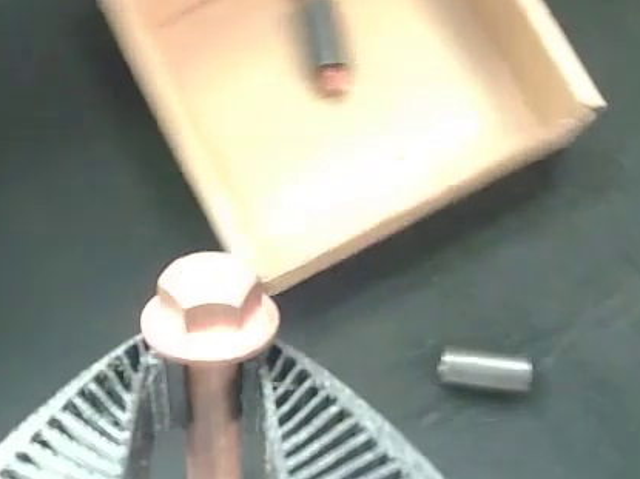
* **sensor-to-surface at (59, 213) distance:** 12.4 inches
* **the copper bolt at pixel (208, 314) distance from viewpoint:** 4.5 inches
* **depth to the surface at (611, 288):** 12.0 inches
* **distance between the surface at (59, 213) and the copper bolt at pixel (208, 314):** 8.9 inches
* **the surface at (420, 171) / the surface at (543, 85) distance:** 2.4 inches
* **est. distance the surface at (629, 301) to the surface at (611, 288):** 0.4 inches
